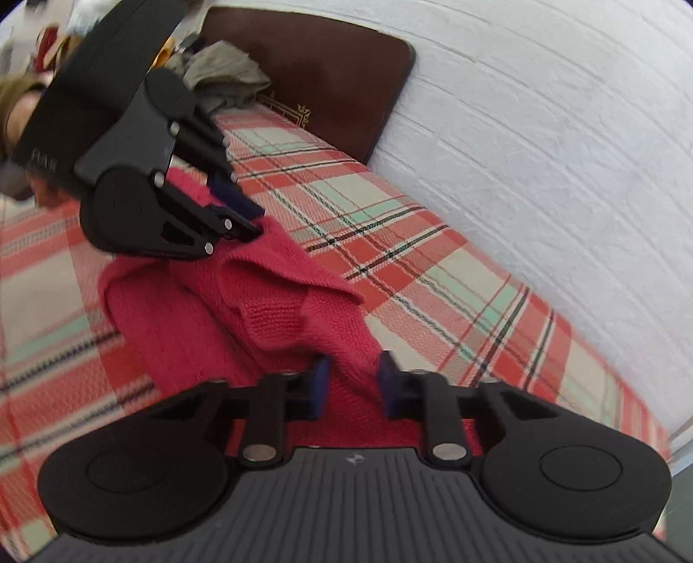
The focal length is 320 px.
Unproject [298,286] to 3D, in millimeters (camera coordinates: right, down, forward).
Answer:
(-32, 3, 179)

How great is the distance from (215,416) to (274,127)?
1.960 ft

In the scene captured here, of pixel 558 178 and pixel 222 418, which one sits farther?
pixel 558 178

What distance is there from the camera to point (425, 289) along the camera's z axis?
33.3 cm

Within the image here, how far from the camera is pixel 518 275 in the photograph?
1.551 feet

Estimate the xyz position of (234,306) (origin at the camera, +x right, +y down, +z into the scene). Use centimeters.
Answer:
(-7.1, 1.5, 18.1)

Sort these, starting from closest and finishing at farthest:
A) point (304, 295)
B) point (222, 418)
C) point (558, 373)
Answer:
point (222, 418) < point (304, 295) < point (558, 373)

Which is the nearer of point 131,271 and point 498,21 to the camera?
point 131,271

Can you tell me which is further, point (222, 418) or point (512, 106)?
point (512, 106)

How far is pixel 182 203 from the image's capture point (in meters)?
0.163

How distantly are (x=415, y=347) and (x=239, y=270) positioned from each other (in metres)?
0.160

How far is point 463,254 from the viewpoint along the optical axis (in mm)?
416

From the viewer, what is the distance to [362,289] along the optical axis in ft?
1.006

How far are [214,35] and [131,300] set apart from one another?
39.23 inches

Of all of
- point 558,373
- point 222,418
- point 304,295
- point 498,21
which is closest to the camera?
point 222,418

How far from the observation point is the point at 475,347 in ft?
0.960

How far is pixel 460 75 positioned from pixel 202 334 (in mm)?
504

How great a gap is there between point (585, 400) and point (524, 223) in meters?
0.275

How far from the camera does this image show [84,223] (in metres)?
0.109

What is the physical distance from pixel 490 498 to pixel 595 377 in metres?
0.404

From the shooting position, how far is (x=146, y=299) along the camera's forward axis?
0.608ft

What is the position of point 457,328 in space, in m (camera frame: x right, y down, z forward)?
(0.099, 0.047, 0.304)

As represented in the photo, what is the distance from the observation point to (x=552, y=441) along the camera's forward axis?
53mm
